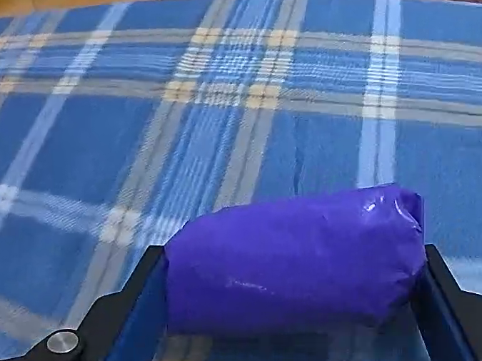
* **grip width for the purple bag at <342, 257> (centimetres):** 3.2
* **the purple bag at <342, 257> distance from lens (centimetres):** 9.6
